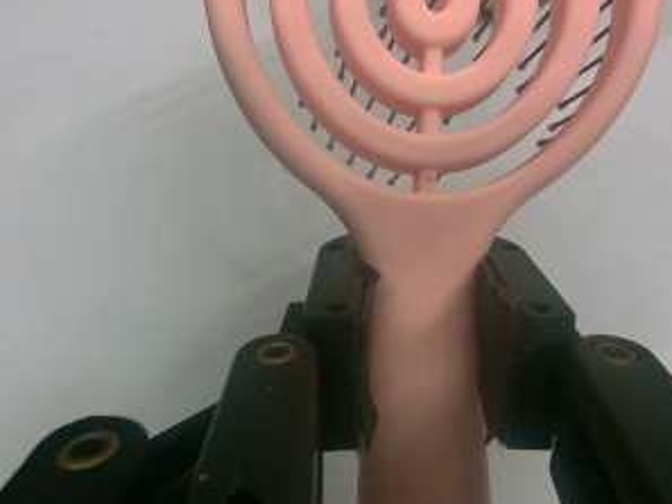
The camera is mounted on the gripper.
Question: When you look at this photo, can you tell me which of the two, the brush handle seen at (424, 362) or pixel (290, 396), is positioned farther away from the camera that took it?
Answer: The brush handle seen at (424, 362).

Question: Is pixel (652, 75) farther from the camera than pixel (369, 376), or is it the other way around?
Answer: Pixel (652, 75).

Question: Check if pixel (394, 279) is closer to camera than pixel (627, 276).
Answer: Yes.

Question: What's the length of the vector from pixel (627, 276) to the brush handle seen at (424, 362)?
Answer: Roughly 119 mm.

